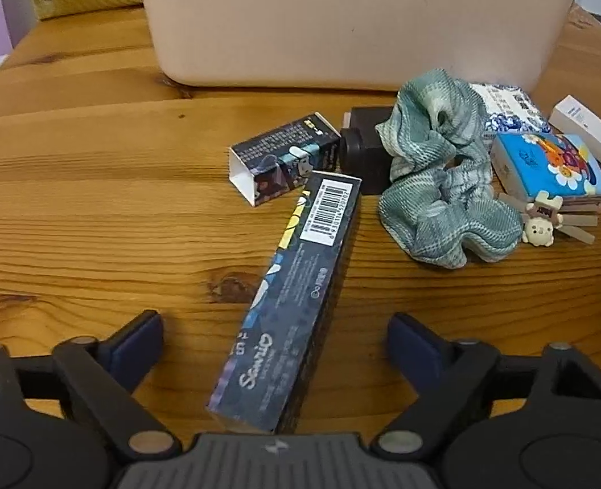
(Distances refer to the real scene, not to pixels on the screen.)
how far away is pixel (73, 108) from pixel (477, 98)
0.253 meters
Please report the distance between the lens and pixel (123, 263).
0.182 meters
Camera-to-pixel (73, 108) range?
0.253 meters
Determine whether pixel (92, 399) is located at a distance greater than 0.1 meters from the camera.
nope
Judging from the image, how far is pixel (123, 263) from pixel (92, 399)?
0.120 meters
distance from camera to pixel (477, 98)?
0.182 meters
